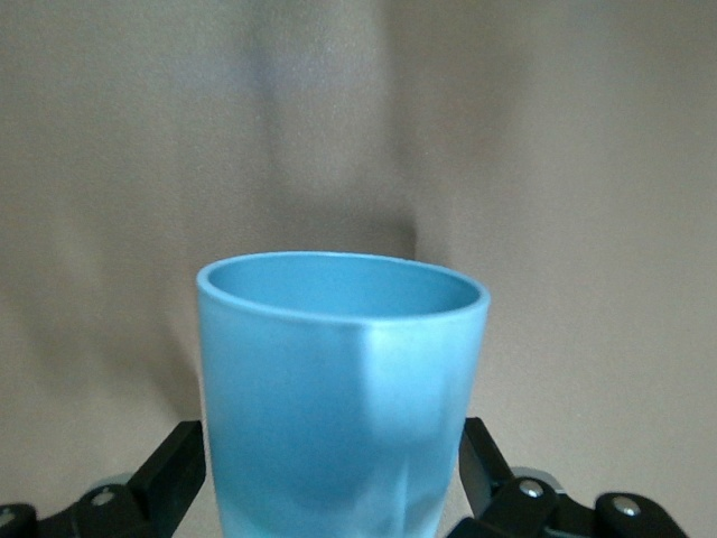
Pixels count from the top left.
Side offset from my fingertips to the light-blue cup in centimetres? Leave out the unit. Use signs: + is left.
-0.5
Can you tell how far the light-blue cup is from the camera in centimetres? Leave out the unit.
9.8
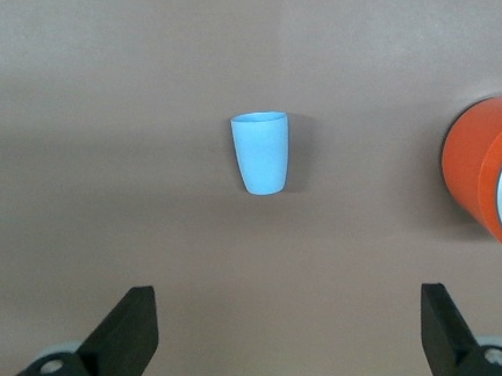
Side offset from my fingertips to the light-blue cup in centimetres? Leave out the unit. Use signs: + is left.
6.1
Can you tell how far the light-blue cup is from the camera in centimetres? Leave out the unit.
59.0
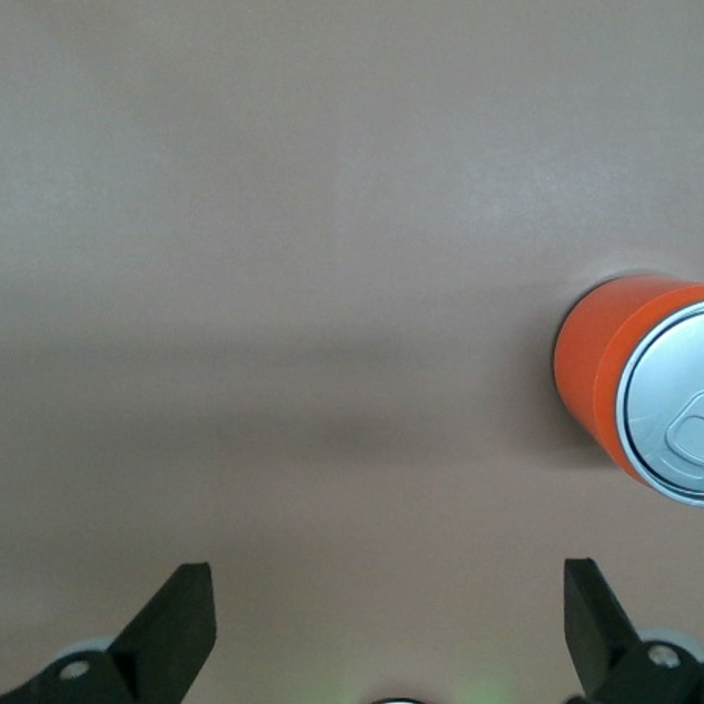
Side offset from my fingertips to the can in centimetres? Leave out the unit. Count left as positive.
-21.3
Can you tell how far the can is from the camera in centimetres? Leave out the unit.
44.2
